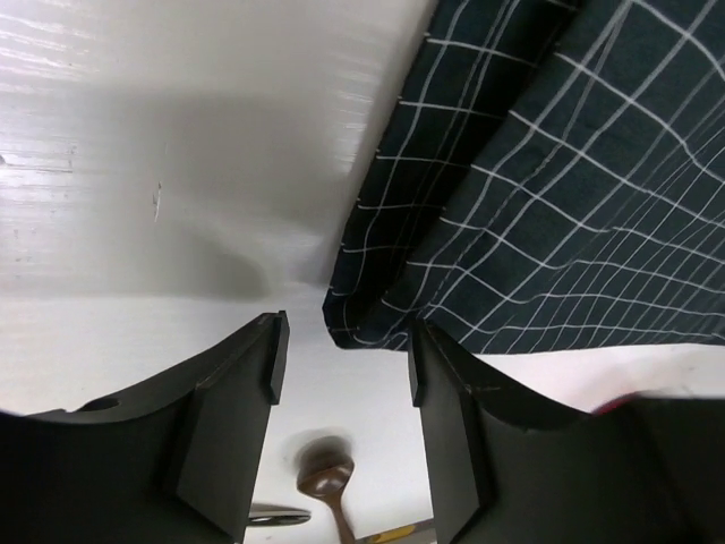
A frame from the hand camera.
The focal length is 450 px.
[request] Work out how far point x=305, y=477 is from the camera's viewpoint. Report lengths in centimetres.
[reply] Close to 22.4 centimetres.
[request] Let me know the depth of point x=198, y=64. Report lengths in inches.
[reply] That's 4.0 inches.
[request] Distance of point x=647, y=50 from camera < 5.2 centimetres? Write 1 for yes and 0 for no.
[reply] 0
